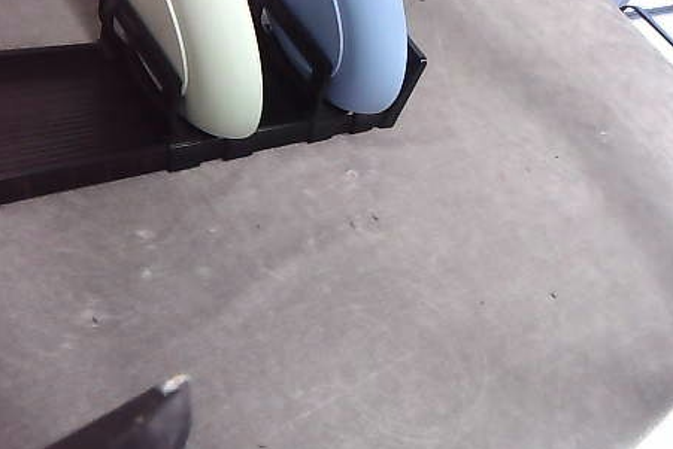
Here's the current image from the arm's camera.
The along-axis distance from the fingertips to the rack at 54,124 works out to 13.6 in.
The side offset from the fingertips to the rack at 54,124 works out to 10.1 in to the left.
